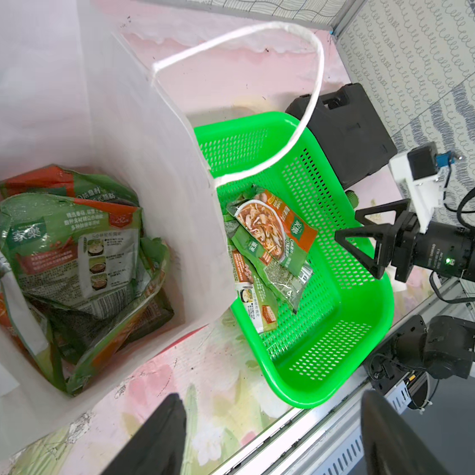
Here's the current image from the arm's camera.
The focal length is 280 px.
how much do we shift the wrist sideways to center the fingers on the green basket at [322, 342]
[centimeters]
8.1 centimetres to the right
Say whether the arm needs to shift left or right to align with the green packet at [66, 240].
Left
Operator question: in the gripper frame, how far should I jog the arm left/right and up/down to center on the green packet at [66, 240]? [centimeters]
19.4 centimetres to the left and 2.7 centimetres down
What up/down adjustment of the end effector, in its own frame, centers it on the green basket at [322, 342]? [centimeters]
25.7 centimetres down
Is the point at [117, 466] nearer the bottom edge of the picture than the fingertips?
Yes
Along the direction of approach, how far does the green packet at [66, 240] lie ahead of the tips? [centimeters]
Roughly 17.9 centimetres
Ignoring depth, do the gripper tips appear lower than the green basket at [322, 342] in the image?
Yes
